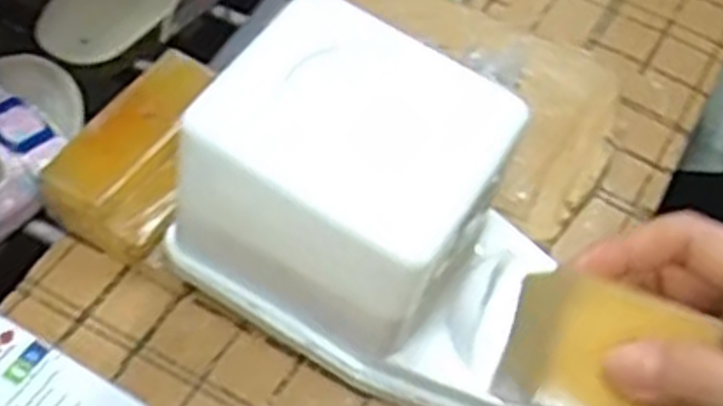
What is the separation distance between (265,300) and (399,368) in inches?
2.50

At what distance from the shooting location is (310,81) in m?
0.386

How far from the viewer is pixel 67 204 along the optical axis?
44.3cm

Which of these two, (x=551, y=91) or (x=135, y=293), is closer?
(x=135, y=293)

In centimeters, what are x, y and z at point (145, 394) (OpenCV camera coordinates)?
(-9.2, 8.1, 42.3)

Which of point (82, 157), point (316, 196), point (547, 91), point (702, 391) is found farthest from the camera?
point (547, 91)

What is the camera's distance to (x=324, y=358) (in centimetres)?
42.5

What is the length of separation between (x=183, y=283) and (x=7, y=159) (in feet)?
0.431

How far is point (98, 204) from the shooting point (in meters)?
0.439

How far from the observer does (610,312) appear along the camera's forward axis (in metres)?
0.308

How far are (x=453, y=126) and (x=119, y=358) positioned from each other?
17.6cm

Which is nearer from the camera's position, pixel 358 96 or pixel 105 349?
pixel 358 96

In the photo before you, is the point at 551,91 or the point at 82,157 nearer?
the point at 82,157

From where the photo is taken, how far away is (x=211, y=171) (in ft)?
1.219

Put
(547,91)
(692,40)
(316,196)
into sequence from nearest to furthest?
(316,196) < (547,91) < (692,40)

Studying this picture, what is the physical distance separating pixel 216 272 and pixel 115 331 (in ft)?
0.181

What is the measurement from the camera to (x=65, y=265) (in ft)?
1.509

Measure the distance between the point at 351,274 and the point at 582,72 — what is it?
0.219m

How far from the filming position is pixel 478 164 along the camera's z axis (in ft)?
1.249

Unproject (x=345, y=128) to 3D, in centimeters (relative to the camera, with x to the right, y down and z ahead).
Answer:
(-0.6, -2.8, 37.9)

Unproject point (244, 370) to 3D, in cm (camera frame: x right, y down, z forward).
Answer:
(-5.0, 7.2, 43.3)

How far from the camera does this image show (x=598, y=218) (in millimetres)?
502

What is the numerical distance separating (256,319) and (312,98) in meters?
0.107
